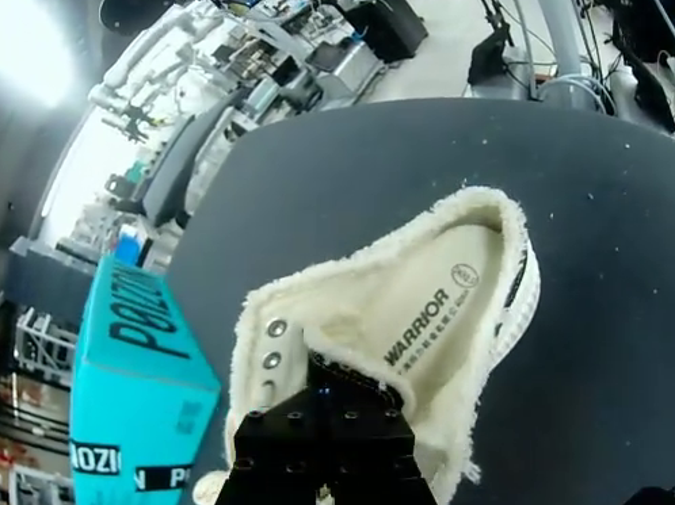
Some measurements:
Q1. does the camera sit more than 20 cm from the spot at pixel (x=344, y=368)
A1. No.

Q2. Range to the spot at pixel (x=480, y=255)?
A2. 12.9 cm.

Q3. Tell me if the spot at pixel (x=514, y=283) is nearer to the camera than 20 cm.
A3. Yes.

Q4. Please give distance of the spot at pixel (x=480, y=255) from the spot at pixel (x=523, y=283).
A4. 2.7 cm.

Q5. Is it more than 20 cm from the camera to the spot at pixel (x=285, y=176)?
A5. Yes.

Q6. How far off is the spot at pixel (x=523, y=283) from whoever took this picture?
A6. 11.0 cm.

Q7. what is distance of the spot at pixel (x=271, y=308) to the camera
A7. 11.4 cm.

